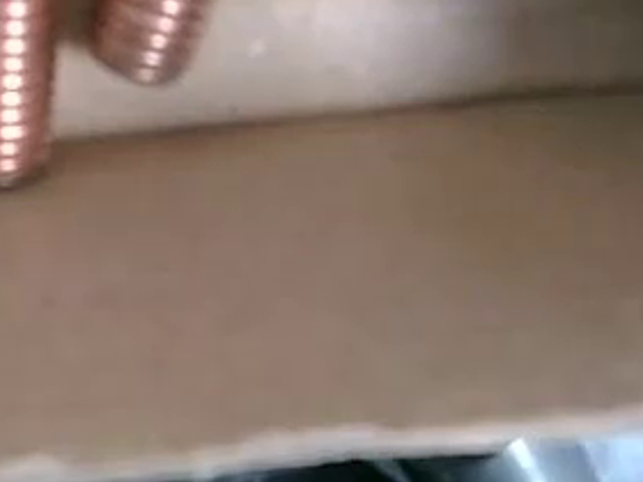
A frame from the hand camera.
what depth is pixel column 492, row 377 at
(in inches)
2.5
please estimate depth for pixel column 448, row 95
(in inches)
3.9
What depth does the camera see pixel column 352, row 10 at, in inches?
3.7
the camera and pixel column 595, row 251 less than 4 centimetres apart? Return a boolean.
false
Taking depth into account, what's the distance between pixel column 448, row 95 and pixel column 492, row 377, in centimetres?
4.2
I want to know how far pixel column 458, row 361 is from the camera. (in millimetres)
66
